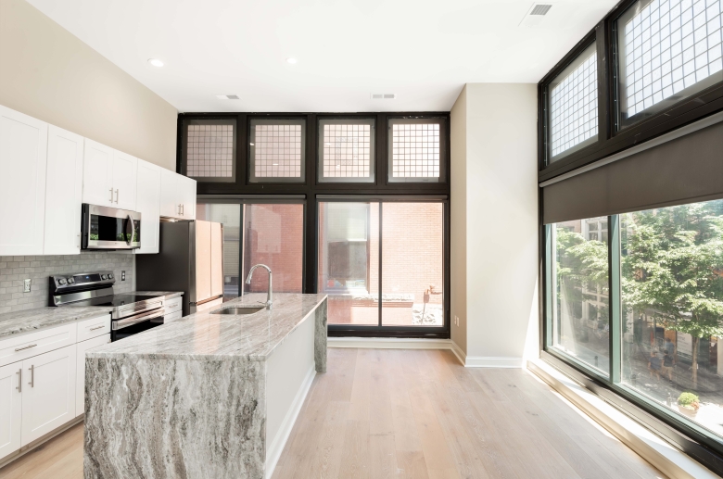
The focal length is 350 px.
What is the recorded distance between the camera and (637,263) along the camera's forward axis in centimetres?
263

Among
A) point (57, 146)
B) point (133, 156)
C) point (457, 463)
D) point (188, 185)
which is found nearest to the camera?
point (457, 463)

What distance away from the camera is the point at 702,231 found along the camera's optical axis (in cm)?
212

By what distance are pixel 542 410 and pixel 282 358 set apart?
7.31 ft

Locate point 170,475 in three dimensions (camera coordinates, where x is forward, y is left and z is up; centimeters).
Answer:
(178, 96, -118)

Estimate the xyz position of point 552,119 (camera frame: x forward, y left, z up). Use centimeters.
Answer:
(389, -210, 132)

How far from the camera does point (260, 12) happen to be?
2.85 meters

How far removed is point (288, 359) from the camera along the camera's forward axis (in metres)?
2.71

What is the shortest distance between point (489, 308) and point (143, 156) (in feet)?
14.5

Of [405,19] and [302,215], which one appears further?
[302,215]

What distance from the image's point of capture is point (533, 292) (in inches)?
159

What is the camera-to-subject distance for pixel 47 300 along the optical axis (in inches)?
118

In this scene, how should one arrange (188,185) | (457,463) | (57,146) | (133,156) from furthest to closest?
(188,185)
(133,156)
(57,146)
(457,463)

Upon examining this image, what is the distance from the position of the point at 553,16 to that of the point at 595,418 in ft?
10.7

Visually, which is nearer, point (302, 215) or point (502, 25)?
point (502, 25)

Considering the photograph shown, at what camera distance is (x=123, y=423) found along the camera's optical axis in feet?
5.74

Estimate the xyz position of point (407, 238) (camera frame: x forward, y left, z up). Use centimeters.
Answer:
(494, -64, 1)

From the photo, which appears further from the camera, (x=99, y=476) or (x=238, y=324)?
(x=238, y=324)

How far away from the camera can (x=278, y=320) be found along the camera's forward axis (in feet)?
8.09

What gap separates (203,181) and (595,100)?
466 cm

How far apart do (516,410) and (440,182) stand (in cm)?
295

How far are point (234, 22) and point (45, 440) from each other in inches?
135

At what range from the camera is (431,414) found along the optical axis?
2914mm
